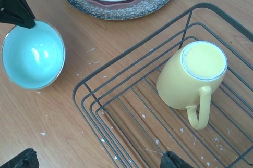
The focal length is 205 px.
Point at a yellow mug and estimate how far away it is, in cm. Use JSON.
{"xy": [191, 75], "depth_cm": 25.0}
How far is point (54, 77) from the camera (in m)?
0.343
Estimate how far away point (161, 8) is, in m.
0.439
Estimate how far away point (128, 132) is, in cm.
35.5
